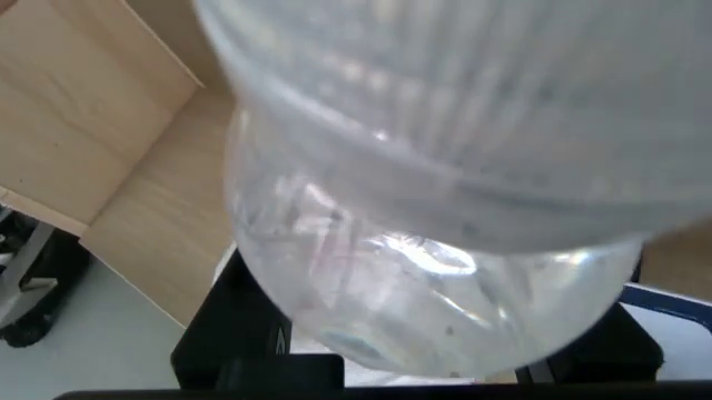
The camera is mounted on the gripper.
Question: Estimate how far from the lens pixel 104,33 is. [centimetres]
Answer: about 51.7 centimetres

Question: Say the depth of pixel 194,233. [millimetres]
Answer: about 500 millimetres

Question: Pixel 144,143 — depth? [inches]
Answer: about 23.9 inches

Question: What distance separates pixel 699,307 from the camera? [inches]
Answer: about 9.2 inches

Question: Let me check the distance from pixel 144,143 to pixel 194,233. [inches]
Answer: about 8.7 inches

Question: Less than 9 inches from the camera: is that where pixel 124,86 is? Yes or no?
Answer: no

